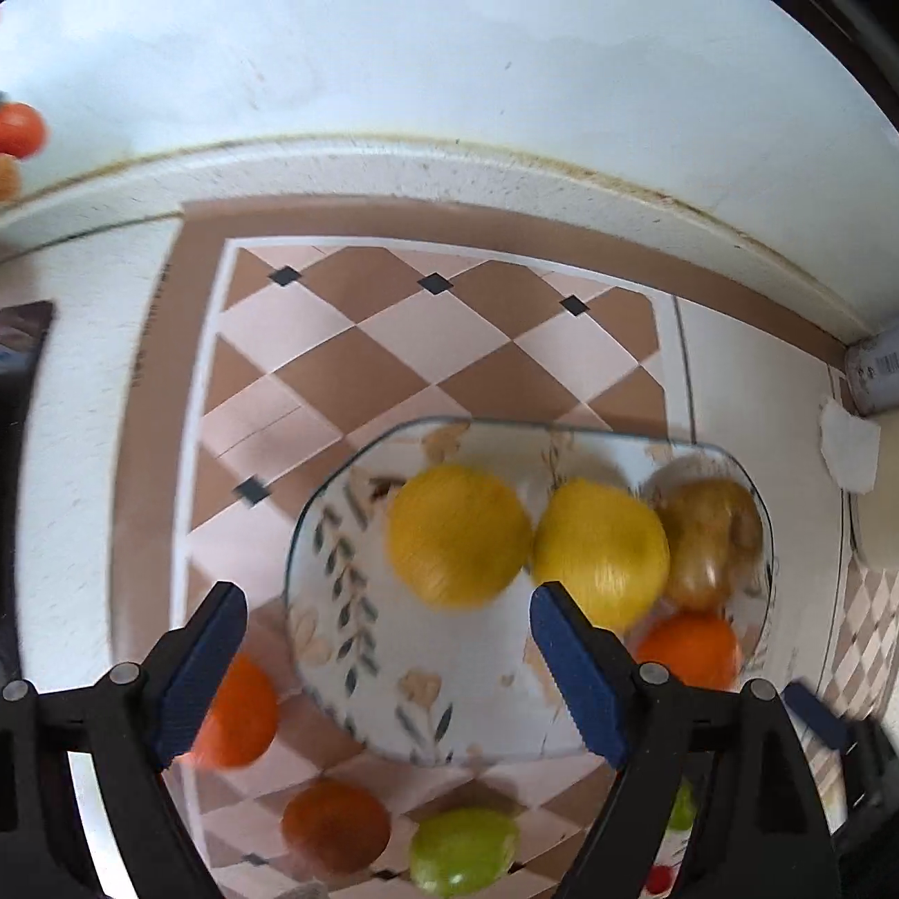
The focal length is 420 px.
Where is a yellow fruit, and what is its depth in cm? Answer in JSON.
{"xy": [458, 525], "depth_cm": 14.1}
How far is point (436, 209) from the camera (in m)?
0.22
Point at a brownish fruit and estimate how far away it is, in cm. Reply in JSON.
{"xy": [711, 519], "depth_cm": 14.2}
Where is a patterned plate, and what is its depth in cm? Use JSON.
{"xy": [431, 688], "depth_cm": 18.3}
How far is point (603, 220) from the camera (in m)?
0.21
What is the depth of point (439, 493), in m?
0.15
